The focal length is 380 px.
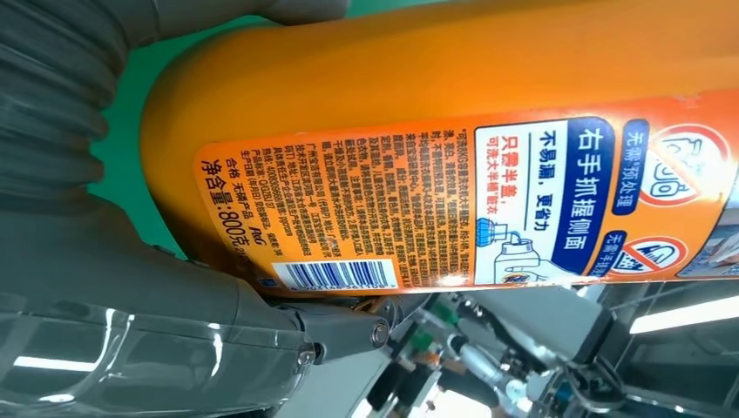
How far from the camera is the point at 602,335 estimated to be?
3.273 ft

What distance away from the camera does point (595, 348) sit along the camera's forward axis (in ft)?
3.313

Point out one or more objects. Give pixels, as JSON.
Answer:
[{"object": "barcode", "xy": [335, 275]}, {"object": "orange detergent bottle", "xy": [454, 97]}]
